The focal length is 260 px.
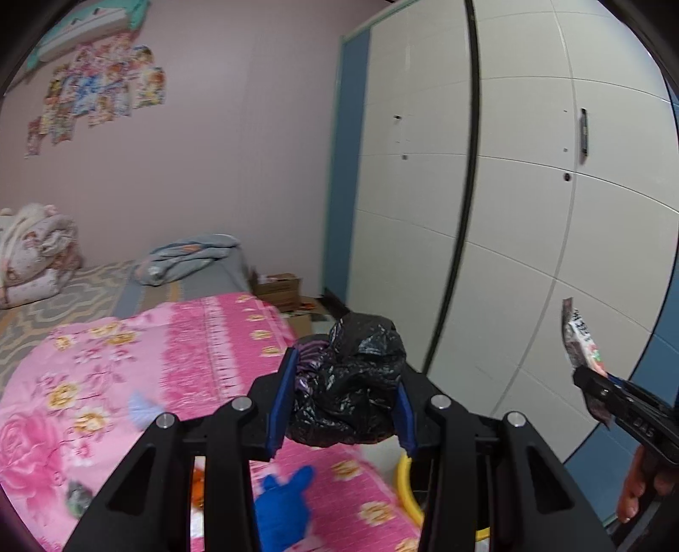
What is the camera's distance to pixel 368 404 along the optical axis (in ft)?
0.309

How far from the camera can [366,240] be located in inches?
55.66

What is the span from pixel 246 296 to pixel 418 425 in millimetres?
888

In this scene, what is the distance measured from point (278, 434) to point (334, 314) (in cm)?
183.7

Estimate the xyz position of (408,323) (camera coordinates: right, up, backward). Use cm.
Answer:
(32.4, -16.2, -119.0)

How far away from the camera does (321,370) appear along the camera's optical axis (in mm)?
101

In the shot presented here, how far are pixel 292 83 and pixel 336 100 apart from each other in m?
0.336

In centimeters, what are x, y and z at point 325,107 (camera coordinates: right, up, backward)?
(-9.5, 125.1, -148.2)

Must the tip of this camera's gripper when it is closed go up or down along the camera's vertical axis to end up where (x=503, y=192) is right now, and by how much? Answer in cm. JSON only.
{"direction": "up", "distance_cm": 34.5}

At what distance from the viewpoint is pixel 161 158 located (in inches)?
46.00

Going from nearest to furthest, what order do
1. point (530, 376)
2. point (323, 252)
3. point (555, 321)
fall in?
point (555, 321) < point (530, 376) < point (323, 252)

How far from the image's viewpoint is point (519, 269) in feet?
2.199

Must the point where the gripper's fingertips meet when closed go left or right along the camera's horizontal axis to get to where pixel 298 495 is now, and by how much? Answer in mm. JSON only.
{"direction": "left", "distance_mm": 56}

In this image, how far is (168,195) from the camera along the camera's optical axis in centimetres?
129.0

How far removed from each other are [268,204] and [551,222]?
1561 mm

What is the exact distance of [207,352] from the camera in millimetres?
558

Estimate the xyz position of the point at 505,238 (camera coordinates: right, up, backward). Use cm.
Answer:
(52.8, 16.1, -70.1)

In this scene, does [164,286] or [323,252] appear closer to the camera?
[164,286]

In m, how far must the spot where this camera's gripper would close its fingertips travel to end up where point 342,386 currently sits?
0.037

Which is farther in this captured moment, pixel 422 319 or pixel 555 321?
pixel 422 319

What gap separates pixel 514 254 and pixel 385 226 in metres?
0.682

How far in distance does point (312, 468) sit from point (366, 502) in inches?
3.86

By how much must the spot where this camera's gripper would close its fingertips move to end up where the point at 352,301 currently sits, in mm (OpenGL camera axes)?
(84, -43, -1500)

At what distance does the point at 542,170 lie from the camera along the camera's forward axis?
52.8cm

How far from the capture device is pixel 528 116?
1.660 ft

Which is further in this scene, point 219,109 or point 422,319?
point 219,109

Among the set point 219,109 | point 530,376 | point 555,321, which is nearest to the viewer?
point 555,321
